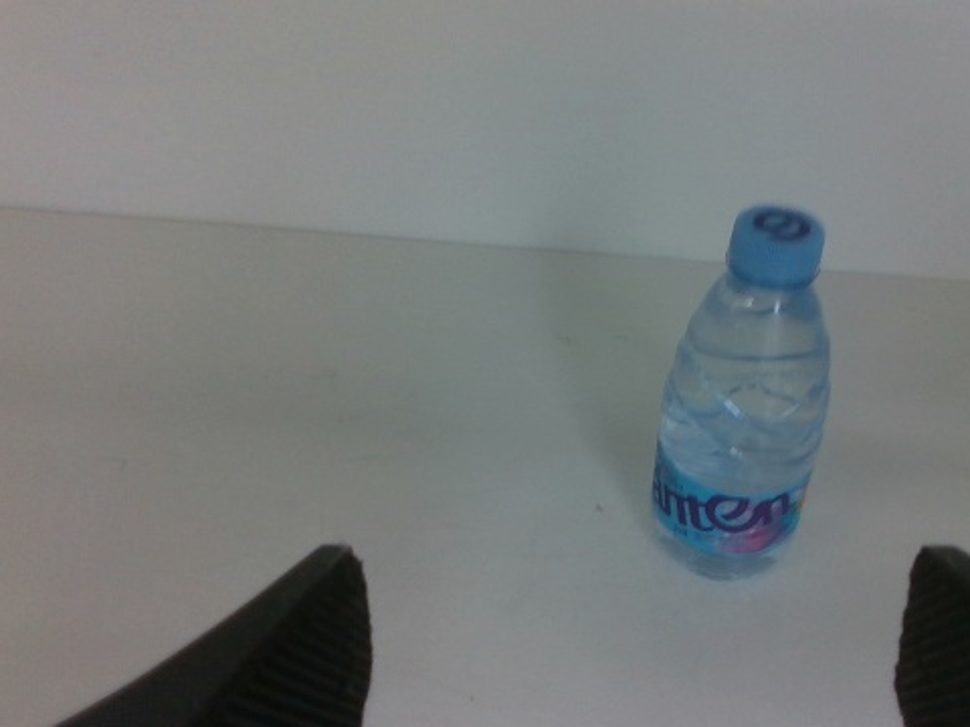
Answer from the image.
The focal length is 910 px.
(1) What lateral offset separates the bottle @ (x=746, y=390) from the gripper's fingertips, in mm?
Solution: 47mm right
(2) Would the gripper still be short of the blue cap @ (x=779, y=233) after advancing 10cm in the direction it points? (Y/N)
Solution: Y
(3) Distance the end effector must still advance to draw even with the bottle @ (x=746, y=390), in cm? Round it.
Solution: 20cm
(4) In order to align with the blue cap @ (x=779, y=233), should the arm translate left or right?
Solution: right
